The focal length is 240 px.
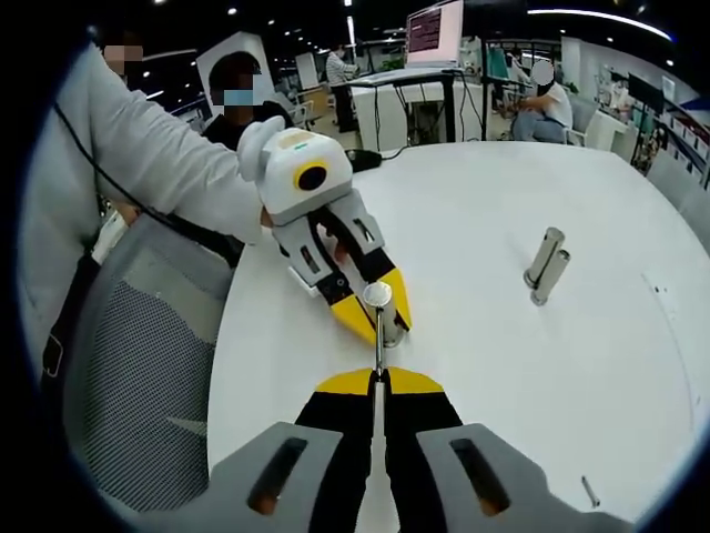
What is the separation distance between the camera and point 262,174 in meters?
0.150

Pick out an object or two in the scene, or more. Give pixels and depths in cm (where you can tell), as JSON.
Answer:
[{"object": "metal pin", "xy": [379, 298], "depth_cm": 14.7}, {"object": "cotter pin", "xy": [382, 339]}]

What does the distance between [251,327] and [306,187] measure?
0.162 meters

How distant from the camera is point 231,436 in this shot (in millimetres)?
143

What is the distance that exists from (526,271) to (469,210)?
0.120 metres

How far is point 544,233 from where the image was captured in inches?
9.47

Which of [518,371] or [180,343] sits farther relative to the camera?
[180,343]

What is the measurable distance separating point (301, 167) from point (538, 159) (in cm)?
51.4

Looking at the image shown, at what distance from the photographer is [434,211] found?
0.981 feet

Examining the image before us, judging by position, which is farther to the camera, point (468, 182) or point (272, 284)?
point (468, 182)

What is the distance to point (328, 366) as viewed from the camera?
0.185 m

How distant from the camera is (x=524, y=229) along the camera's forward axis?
0.251m

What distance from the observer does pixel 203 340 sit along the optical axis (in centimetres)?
22.5

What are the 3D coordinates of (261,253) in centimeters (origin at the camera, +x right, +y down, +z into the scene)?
(-15.1, -2.0, 30.5)

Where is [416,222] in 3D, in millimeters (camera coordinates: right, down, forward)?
(60, -57, 290)

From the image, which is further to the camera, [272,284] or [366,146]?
[366,146]

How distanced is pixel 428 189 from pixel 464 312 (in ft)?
0.702

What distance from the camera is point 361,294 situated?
0.228 m
